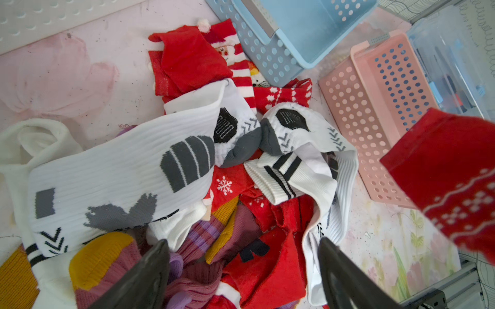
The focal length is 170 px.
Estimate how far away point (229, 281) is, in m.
0.202
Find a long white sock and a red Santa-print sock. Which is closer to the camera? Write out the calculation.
Long white sock: pixel (124, 185), depth ≈ 16.2 cm
Red Santa-print sock: pixel (220, 34), depth ≈ 27.4 cm
Depths: 16.2 < 27.4
Answer: long white sock
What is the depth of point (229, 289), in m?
0.202
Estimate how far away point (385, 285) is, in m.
0.349
